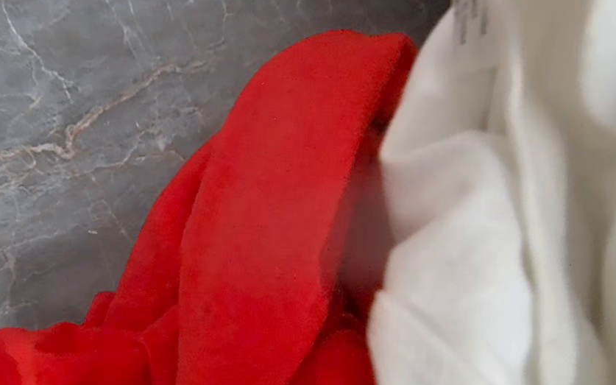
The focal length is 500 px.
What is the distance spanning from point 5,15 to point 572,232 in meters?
0.18

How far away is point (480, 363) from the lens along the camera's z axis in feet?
0.32

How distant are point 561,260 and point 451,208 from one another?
0.82 inches

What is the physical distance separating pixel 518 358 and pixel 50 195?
0.14 m

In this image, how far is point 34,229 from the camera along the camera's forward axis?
0.15m

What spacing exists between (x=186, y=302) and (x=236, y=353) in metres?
0.02

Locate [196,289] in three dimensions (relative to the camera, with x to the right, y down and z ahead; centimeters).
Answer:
(-2.7, 2.2, 11.5)

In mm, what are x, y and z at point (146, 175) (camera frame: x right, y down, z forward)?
(-58, -6, 172)

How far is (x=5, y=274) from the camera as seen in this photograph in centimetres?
14.9

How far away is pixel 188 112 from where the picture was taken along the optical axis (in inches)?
7.16

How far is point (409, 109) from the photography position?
12.8 cm

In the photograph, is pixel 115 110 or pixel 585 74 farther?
pixel 115 110

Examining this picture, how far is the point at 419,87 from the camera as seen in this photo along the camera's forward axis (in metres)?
0.13

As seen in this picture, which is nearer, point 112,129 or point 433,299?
point 433,299

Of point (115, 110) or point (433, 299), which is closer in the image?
point (433, 299)

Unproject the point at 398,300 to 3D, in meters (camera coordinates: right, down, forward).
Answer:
(0.016, 0.021, 0.104)

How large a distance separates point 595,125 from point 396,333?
0.05m

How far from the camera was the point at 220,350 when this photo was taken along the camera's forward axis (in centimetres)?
10.8

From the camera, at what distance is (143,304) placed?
13.1 cm

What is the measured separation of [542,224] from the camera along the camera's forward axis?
10.8cm

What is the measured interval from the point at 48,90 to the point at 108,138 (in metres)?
0.03
